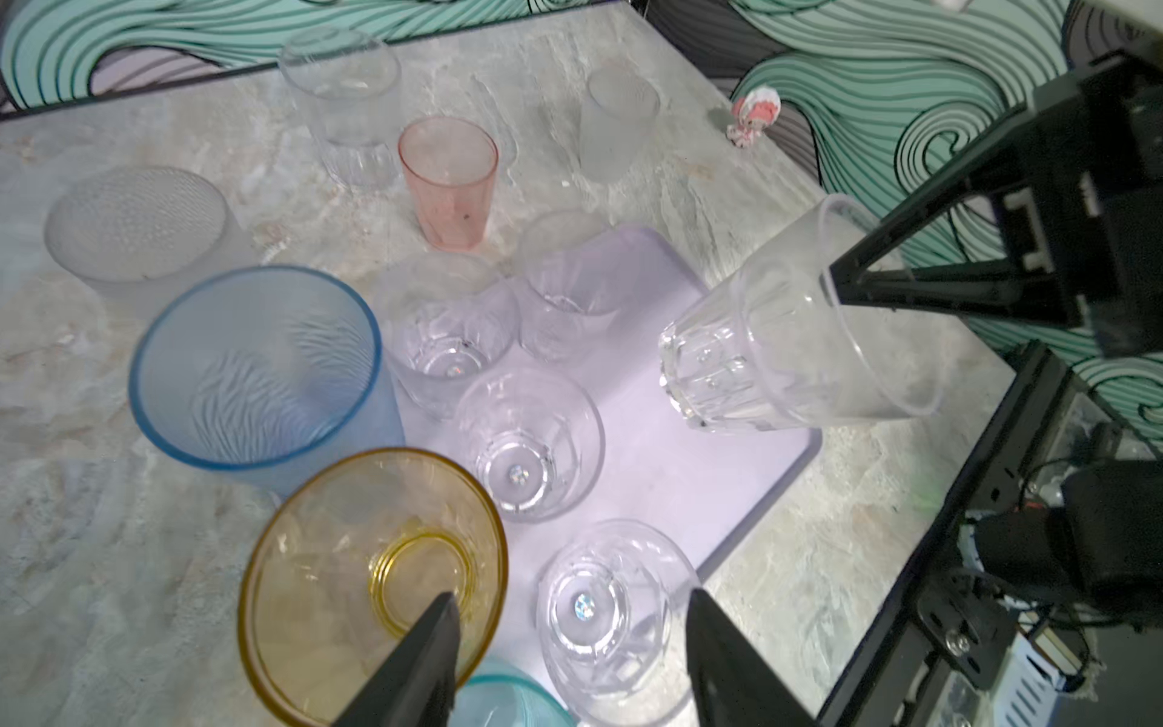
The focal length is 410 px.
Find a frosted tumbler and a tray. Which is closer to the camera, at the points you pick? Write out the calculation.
Frosted tumbler: at (619, 104), depth ≈ 39.6 cm
Tray: at (696, 483), depth ≈ 32.6 cm
Comparison: 32.6 < 39.6
Closer: tray
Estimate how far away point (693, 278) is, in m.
0.41
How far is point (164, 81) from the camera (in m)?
0.41
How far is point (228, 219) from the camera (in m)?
0.23
